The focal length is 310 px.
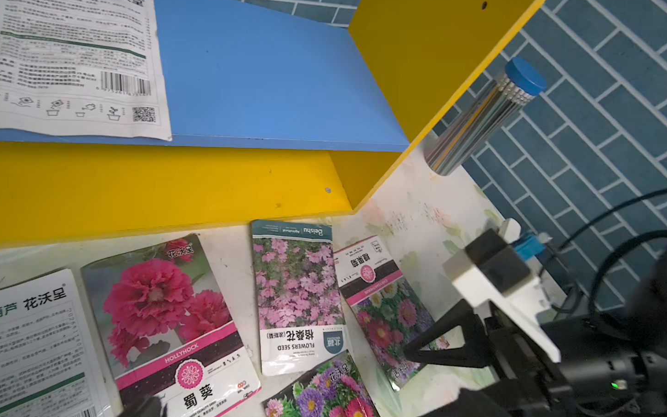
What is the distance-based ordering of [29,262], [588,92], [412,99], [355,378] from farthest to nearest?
[588,92] > [412,99] > [355,378] > [29,262]

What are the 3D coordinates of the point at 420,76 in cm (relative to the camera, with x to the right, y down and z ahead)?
(9.4, -13.6, 35.9)

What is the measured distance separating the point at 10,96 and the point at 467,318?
385 mm

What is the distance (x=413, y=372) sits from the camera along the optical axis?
383 mm

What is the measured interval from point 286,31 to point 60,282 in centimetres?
34.2

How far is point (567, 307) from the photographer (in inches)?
24.30

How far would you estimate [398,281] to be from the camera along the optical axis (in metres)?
0.448

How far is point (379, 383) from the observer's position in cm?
35.7

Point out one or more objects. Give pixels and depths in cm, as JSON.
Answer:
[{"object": "seed bag", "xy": [21, 46], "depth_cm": 20.6}]

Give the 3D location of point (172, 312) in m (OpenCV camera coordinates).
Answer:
(-0.161, 0.097, 0.291)

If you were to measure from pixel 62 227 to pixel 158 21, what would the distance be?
0.671ft

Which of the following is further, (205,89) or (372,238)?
(372,238)

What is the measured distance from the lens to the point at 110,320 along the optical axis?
0.263m

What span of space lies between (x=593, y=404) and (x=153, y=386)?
35.0 centimetres

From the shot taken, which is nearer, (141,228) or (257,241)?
(141,228)

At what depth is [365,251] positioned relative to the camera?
44.6 centimetres

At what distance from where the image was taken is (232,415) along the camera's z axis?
0.888ft

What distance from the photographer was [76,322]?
250 millimetres
